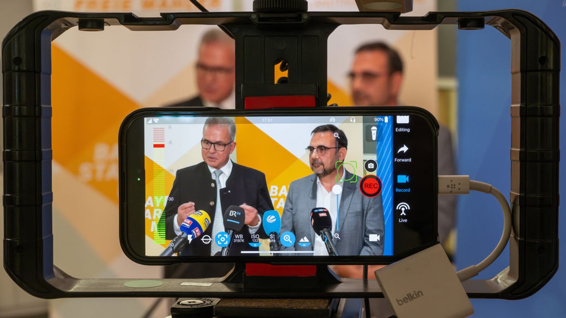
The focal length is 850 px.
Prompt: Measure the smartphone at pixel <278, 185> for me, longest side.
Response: 6.3 inches.

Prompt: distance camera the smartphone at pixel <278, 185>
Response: 16.9 inches.

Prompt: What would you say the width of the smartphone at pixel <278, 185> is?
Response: 3.0 inches.

